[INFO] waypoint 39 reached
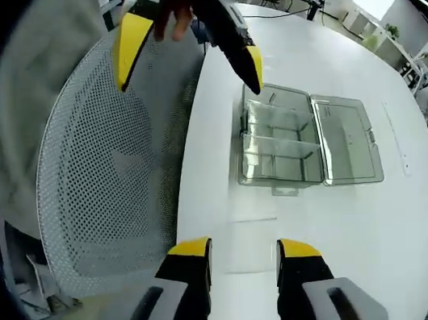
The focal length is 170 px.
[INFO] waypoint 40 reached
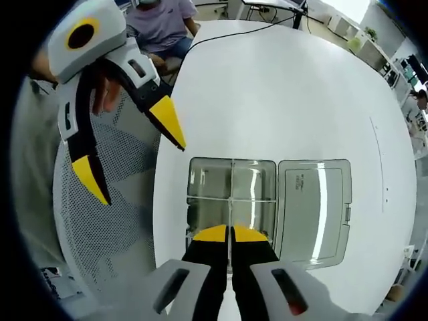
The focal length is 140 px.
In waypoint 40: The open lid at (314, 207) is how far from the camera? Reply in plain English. It's roughly 0.165 m from the lens.
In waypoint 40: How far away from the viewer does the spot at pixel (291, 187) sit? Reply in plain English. The camera is 0.182 m from the spot at pixel (291, 187).
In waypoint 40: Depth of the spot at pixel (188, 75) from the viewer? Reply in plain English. 0.284 m, roughly.
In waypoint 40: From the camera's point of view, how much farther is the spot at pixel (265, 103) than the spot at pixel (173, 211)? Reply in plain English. 0.038 m more distance.
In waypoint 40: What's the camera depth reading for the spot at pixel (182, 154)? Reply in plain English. Approximately 0.240 m.
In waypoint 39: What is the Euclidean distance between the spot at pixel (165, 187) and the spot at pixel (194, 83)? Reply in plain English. Around 0.217 m.
